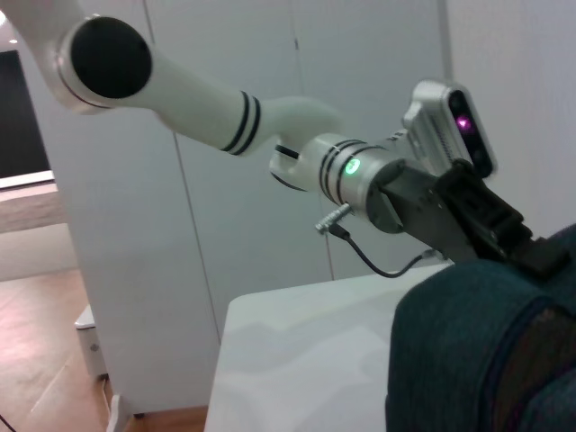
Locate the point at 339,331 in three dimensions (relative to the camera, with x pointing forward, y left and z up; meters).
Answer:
(0.619, -0.052, -0.129)

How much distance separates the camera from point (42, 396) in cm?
207.2

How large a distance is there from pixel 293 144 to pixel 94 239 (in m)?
1.186

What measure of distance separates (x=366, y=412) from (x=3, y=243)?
414.5 cm

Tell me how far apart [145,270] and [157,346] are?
0.847ft

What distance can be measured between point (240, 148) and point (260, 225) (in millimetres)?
991

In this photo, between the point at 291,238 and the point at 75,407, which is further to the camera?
the point at 75,407

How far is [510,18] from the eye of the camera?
934mm

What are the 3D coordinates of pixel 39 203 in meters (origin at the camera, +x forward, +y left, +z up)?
(4.430, 2.052, 0.116)

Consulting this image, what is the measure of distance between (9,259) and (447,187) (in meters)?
3.983

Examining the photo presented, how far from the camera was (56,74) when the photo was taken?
0.430 m

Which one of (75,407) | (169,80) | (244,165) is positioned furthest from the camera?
(75,407)

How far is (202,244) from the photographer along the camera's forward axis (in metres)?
1.542

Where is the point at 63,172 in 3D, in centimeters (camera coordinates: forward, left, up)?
(149.9, 62.9, 12.5)

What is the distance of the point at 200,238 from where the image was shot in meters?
1.534

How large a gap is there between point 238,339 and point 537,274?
0.397m

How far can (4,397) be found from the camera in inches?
82.89

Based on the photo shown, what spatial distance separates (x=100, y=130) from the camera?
4.718ft

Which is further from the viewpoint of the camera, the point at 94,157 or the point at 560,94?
the point at 94,157

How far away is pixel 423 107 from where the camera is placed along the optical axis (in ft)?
1.538

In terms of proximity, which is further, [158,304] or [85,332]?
[85,332]

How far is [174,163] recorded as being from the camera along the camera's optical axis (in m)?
1.457

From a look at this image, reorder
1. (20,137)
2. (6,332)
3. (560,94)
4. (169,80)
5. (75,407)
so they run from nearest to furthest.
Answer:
1. (169,80)
2. (560,94)
3. (75,407)
4. (6,332)
5. (20,137)
